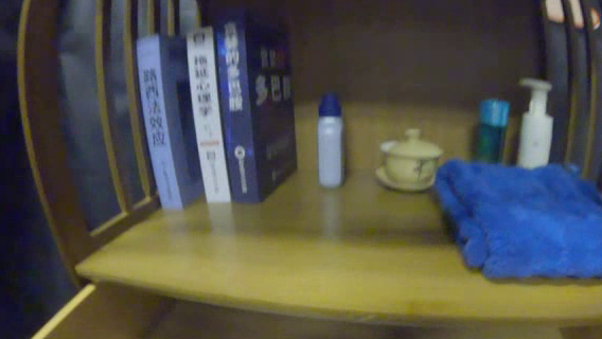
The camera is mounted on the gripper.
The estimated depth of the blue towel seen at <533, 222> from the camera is 225mm.
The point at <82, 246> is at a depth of 295mm.
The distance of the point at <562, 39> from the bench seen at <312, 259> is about 500mm.
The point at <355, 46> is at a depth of 504mm.
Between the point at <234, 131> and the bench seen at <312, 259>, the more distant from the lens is the point at <234, 131>.
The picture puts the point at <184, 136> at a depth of 422mm.
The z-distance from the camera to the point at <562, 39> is 369mm.
